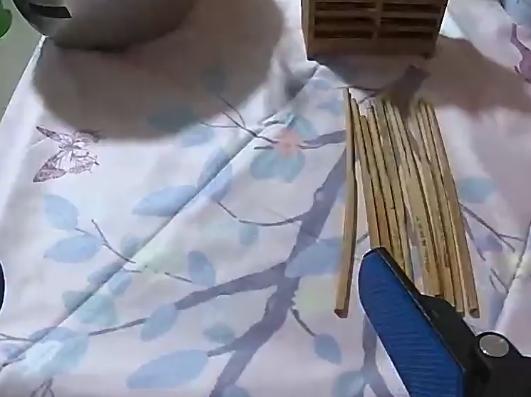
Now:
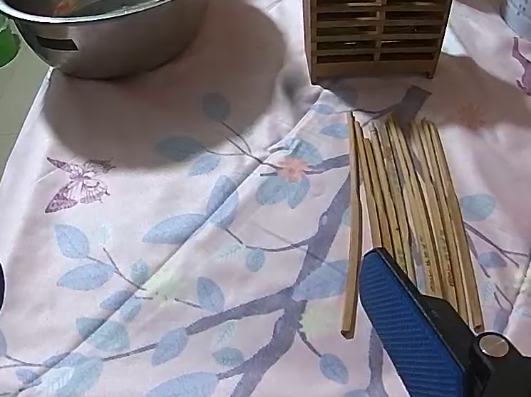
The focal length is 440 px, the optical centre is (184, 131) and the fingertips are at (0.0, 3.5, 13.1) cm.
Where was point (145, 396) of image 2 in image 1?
[132, 374]
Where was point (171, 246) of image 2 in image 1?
[162, 219]
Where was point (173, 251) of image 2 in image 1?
[164, 224]
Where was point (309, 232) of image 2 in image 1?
[304, 207]
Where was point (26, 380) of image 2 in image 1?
[10, 355]
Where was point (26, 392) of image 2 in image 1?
[10, 367]
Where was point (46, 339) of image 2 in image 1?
[32, 313]
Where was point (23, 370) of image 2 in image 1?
[7, 344]
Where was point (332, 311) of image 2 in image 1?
[326, 289]
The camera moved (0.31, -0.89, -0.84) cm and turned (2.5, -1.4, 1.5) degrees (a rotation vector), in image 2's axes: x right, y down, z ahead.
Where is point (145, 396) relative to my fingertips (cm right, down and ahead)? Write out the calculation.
Same point in image 1: (132, 374)
Lens distortion: too large to triangulate
Depth by eye ~ 25.8 cm
Right of the camera ~ -2.7 cm
Down from the camera ~ 18.0 cm
Offset = (right, down, depth) - fingertips = (-2.7, 18.0, 25.8) - (0.0, 3.5, 13.1) = (-2.7, 14.5, 12.7) cm
Between the fingers? no
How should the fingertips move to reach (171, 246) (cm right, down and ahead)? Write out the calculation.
Same point in image 1: (162, 219)
Lens distortion: small
Corrected for the turn = (162, 219) rotated by (-2.5, 1.4, -1.5) degrees = (175, 239)
Parallax in y = 239 - 246 = -7 px, too small to triangulate
Depth by eye ~ 34.5 cm
Right of the camera ~ -1.0 cm
Down from the camera ~ 9.3 cm
Offset = (right, down, depth) - fingertips = (-1.0, 9.3, 34.5) - (0.0, 3.5, 13.1) = (-1.0, 5.8, 21.4) cm
Between the fingers? no
